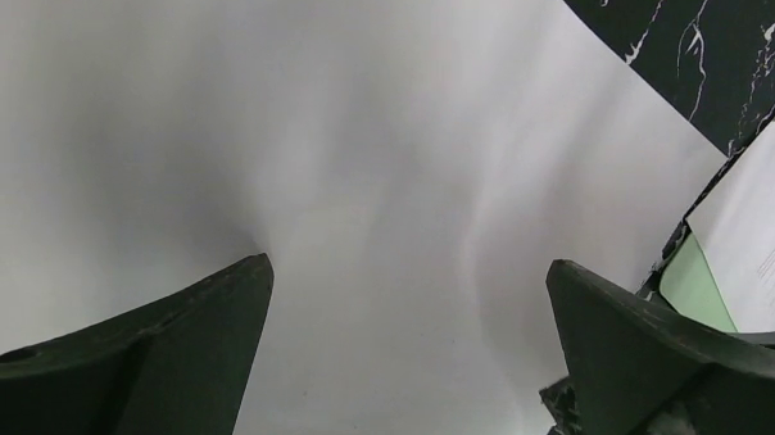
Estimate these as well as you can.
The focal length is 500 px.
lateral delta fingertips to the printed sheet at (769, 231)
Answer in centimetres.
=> right: 21.0 cm
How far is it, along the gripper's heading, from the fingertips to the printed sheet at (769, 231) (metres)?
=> about 0.097 m
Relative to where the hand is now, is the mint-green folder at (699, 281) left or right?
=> right
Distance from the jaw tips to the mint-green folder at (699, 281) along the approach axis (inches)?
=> about 2.6 in
